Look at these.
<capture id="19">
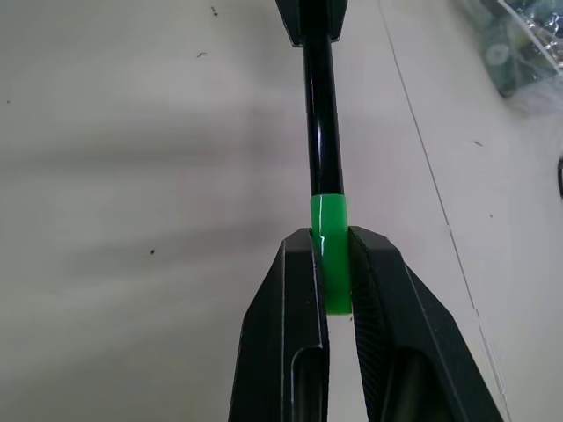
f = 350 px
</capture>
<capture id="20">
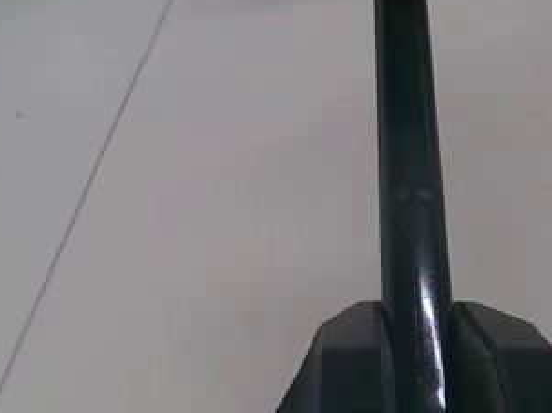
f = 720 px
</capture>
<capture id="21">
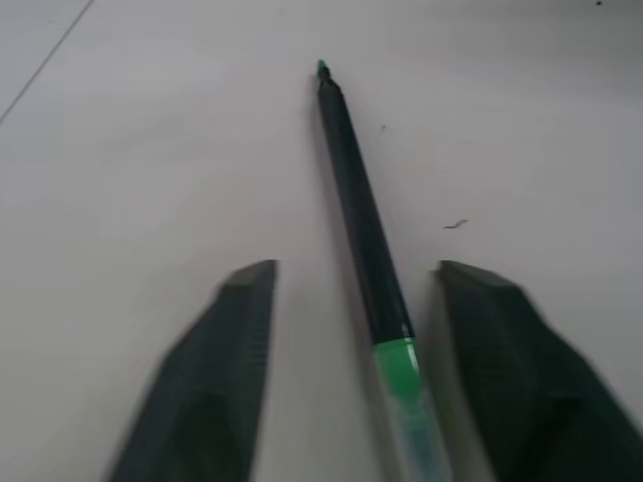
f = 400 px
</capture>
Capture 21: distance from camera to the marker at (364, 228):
4.0 inches
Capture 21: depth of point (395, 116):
5.2 inches
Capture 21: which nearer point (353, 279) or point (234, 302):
Point (234, 302)
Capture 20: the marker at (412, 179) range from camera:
4.1 inches
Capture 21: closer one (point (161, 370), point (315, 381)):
Point (161, 370)
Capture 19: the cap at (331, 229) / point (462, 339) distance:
1.7 inches
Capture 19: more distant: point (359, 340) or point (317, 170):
Point (317, 170)
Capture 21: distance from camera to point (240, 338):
2.7 inches
